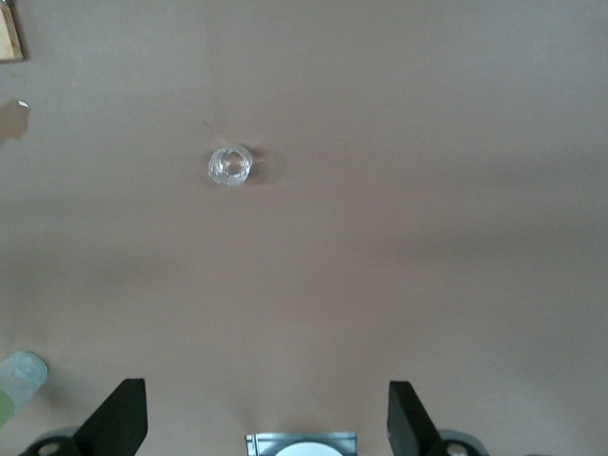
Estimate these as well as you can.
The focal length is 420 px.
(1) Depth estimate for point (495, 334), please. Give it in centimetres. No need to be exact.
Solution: 65 cm
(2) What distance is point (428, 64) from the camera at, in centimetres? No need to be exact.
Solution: 53 cm
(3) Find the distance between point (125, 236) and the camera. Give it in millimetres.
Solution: 608 mm
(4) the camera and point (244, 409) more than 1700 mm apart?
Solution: no
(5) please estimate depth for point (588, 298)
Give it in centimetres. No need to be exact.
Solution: 63 cm
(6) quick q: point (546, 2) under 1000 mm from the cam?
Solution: yes
